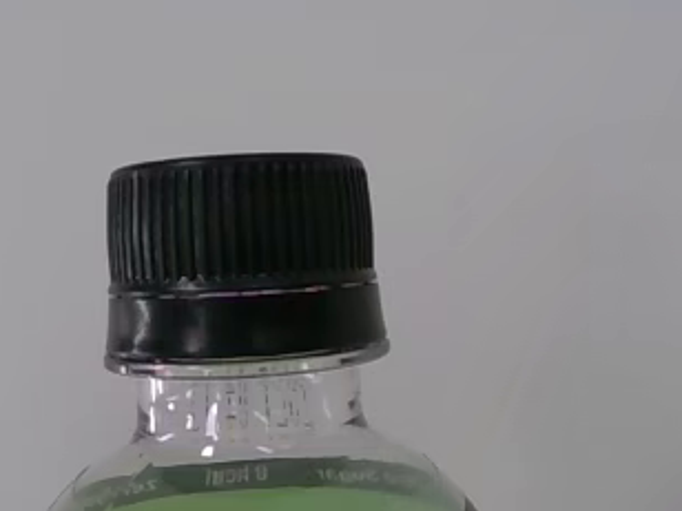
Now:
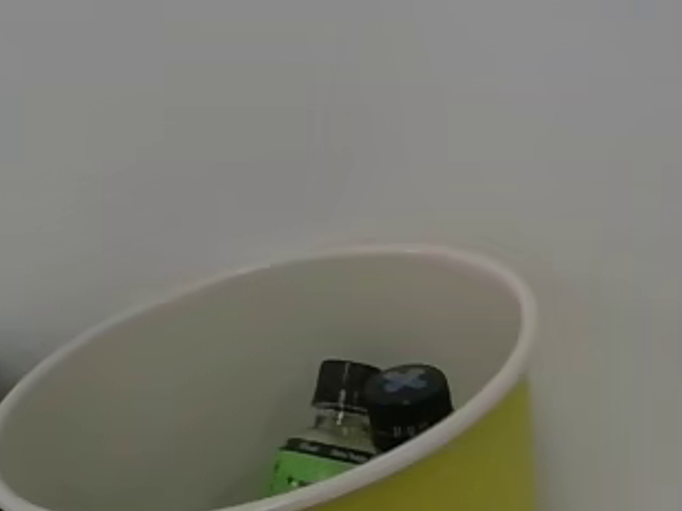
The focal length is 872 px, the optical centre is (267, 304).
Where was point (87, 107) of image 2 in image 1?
[546, 482]
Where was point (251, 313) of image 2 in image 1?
out of view
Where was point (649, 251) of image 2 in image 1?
out of view
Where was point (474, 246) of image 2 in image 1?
out of view
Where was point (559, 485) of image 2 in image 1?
out of view
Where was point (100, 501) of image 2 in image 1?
out of view
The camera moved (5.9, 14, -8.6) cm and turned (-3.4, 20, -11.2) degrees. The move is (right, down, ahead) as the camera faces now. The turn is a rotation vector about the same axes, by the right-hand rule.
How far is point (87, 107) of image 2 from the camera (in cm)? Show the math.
In image 1: (546, 482)
Lens distortion: small
Without the rotation = (546, 482) rotated by (3.4, -20, 11.2) degrees = (201, 441)
Parallax in y = 441 − 107 = 334 px
Pixels from centre = 441 − 304 = 137 px
Depth = (focal length × move down − pixels from centre × move ahead) ÷ parallax = (872 × 14 − 137 × (-8.6)) ÷ 334 = (12208 − (-1178.2)) ÷ 334 = 13386.2 ÷ 334 = 40.1 cm
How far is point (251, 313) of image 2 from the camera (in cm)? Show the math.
In image 1: out of view, so can't triangulate
Depth by eye ≈ 41.5 cm
